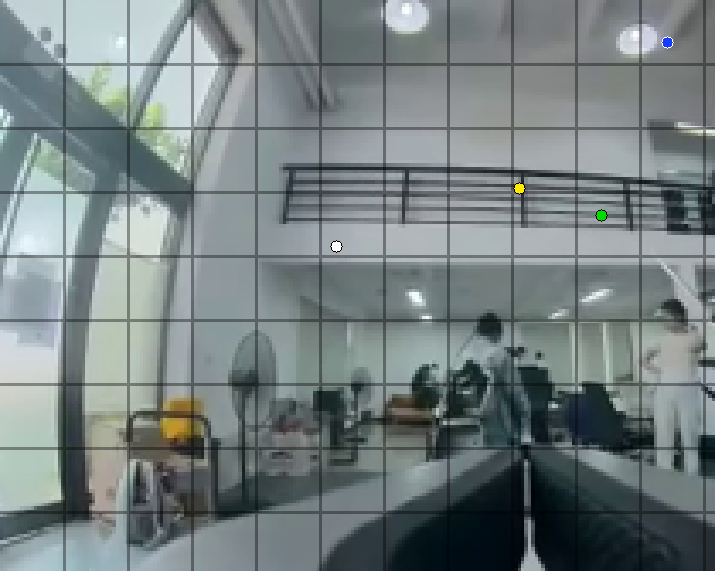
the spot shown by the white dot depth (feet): 14.5
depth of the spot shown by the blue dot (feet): 11.4
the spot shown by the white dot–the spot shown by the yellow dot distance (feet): 7.6
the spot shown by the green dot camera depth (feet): 12.4
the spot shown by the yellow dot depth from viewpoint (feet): 13.5
